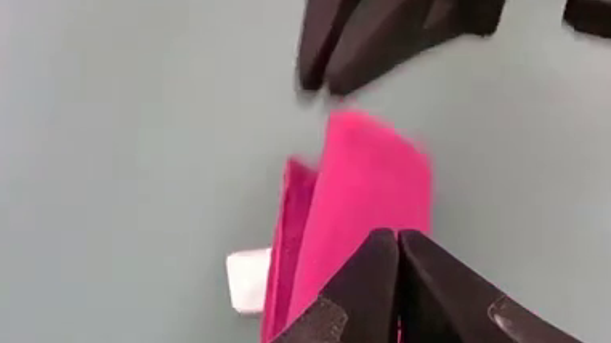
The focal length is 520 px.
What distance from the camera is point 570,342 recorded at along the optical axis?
0.06m

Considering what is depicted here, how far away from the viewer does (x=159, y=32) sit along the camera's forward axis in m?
0.43

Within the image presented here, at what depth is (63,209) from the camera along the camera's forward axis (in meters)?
0.28

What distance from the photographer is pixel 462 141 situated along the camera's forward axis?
35.3cm

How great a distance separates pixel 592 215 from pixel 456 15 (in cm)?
19.2

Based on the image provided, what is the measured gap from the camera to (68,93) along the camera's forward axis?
358 mm

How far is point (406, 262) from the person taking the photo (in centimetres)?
8.9

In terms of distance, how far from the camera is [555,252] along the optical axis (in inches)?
11.02

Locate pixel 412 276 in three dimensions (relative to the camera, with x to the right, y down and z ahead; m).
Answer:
(0.018, 0.017, 0.085)

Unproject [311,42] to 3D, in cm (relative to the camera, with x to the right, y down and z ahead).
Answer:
(0.2, -4.0, 15.9)

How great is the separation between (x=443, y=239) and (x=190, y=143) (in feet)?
0.54

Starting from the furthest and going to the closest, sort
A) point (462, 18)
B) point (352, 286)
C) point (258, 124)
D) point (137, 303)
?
1. point (258, 124)
2. point (137, 303)
3. point (462, 18)
4. point (352, 286)

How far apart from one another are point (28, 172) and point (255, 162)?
0.415 feet

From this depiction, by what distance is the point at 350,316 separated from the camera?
0.07m

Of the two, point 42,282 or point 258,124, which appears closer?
point 42,282

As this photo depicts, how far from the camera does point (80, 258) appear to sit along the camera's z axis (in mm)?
264

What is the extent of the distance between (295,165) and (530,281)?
0.467 ft

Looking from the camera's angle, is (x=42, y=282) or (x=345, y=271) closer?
(x=345, y=271)

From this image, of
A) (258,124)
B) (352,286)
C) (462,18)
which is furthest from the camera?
(258,124)

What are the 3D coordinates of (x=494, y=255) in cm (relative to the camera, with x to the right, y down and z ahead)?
(10.4, 4.6, 27.8)

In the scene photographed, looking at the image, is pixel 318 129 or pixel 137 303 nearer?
pixel 137 303

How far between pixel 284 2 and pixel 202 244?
0.984 feet

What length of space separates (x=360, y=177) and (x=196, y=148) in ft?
0.38
